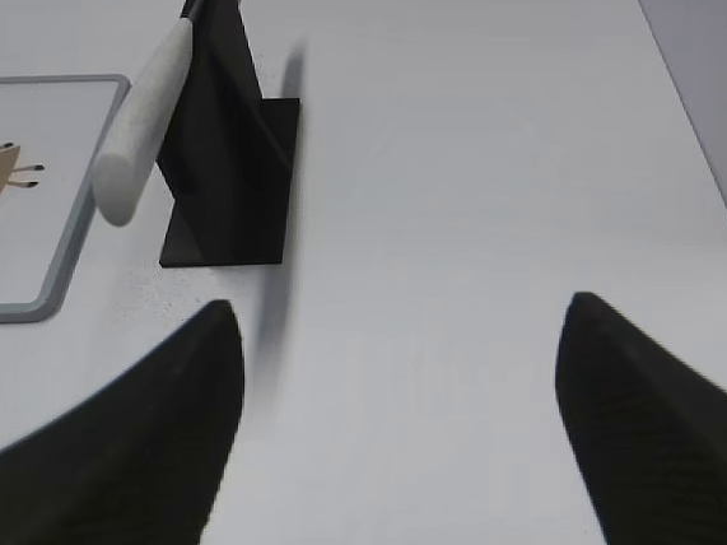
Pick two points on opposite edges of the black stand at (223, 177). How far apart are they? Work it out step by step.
True size ~ 17.0 cm
Endpoints: (213, 264), (242, 24)
Size in pixels = sqrt((242 - 213)**2 + (264 - 24)**2) = 242 px
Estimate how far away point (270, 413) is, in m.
0.343
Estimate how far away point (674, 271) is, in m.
0.395
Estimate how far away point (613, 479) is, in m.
0.095
